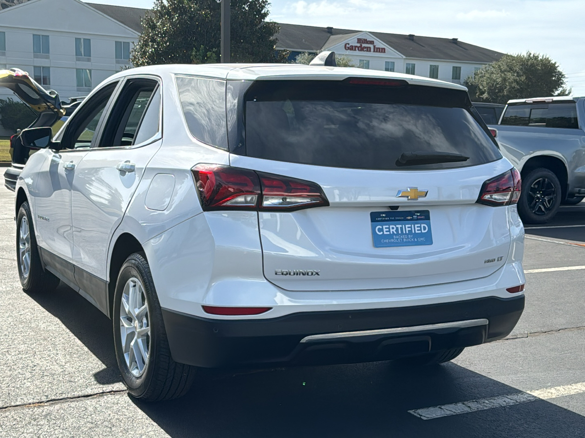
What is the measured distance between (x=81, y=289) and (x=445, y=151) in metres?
2.56

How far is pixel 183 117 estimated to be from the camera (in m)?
3.66

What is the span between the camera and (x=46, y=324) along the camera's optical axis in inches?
206

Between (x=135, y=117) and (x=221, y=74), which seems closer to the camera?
(x=221, y=74)

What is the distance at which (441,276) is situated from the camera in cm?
344

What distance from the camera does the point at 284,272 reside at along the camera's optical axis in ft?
10.3

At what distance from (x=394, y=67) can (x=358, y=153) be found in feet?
251

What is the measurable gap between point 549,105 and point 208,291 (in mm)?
10738

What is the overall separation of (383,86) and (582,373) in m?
2.24

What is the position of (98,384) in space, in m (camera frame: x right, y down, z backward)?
(-1.10, 0.93, -4.04)

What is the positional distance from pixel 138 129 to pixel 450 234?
1.89 metres

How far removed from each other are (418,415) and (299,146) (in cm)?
154

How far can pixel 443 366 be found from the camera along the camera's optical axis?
4.57 metres

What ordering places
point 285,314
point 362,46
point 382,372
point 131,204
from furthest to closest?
point 362,46 → point 382,372 → point 131,204 → point 285,314

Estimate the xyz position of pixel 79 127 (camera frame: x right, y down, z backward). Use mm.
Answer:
(-1545, -666, -5182)

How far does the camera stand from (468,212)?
3574 millimetres

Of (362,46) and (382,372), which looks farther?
(362,46)

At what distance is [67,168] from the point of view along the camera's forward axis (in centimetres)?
492

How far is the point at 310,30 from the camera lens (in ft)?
261

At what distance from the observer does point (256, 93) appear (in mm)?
3330

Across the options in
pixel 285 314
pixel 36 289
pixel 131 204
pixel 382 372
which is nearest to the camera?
pixel 285 314

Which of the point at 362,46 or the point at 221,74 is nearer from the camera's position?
the point at 221,74

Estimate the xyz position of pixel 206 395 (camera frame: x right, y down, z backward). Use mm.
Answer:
(-467, 966, -3922)
